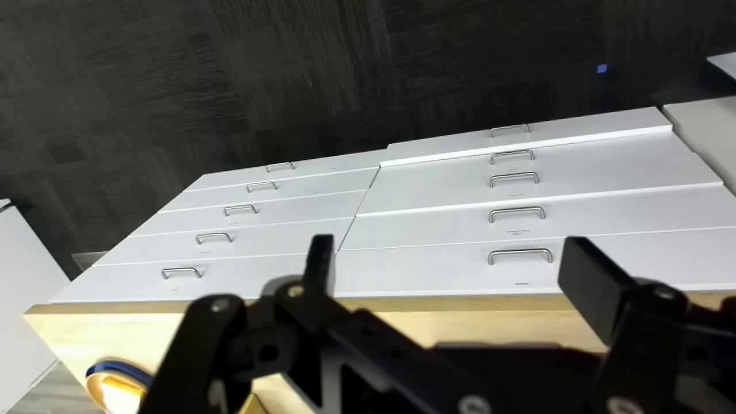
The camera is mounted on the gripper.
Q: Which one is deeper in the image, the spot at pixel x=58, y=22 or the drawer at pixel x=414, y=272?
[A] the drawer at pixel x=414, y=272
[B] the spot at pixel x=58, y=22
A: B
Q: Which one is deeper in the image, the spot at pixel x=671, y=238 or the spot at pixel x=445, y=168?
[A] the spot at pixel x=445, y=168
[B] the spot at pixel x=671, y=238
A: A
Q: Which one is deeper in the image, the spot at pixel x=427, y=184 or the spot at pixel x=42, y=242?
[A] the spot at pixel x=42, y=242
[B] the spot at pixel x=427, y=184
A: A
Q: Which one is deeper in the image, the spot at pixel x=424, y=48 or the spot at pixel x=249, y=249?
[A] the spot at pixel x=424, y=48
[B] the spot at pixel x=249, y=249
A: A
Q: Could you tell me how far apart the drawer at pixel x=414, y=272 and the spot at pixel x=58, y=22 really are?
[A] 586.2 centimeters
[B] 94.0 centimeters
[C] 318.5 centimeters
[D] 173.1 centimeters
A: D
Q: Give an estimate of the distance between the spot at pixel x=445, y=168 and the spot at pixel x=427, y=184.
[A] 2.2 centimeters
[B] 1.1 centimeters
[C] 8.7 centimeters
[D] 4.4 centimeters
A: C
